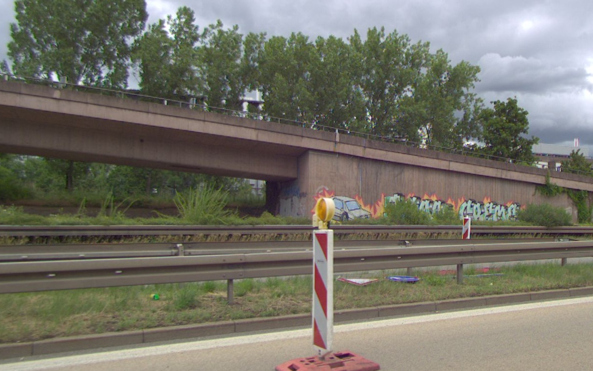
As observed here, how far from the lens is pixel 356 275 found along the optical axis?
26.0ft

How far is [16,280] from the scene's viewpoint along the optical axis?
17.8 ft

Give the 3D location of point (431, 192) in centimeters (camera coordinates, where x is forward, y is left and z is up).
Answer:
(3474, -982, -46)

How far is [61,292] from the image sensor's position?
6441 mm

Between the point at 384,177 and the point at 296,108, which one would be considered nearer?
the point at 384,177

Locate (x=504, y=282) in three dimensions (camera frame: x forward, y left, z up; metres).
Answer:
(7.99, -3.56, -1.58)

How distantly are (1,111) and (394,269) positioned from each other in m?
26.5

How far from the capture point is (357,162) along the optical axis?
32.7 meters

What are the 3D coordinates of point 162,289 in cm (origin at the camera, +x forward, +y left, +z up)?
(715, 189, -142)

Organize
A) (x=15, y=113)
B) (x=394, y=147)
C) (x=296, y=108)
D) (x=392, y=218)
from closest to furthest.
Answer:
(x=392, y=218) < (x=15, y=113) < (x=394, y=147) < (x=296, y=108)

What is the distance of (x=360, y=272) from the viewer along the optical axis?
27.9ft

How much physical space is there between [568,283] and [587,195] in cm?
3841

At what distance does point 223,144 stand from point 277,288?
2557 centimetres

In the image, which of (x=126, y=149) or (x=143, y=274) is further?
(x=126, y=149)

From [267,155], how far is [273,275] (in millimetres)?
25463

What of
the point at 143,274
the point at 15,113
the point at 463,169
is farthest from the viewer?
the point at 463,169

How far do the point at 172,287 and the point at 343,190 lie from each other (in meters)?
25.7

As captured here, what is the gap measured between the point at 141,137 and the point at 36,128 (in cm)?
533

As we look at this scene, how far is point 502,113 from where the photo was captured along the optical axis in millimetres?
51289

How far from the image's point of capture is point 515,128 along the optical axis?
5140 centimetres

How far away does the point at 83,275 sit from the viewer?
5.68 metres

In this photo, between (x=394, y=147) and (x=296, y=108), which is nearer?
(x=394, y=147)

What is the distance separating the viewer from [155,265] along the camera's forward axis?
6.07 m
